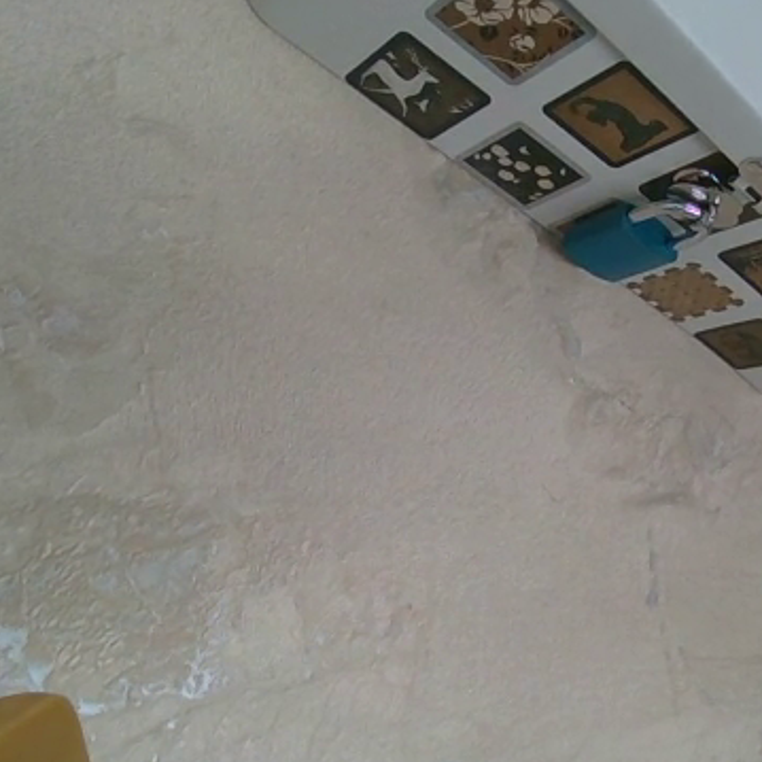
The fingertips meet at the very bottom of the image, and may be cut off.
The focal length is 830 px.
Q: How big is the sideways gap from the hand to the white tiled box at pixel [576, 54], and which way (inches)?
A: 0.7 inches right
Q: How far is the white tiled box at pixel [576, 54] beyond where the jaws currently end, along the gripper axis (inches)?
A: 5.3 inches
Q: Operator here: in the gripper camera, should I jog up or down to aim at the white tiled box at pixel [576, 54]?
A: up
